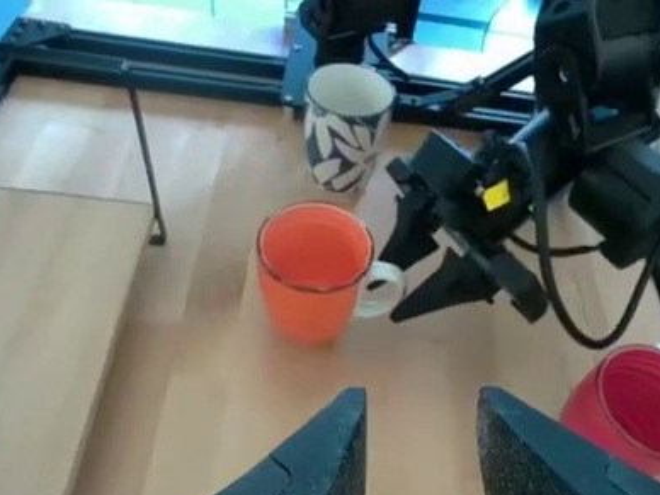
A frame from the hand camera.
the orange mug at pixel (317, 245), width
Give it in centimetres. Somewhere near 9.3 centimetres.
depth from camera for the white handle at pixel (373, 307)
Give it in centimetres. 47.5 centimetres or so.
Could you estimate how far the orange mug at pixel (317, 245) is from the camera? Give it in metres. That's 0.453 metres.
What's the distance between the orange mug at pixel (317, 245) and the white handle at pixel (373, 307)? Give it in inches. approx 2.8 inches
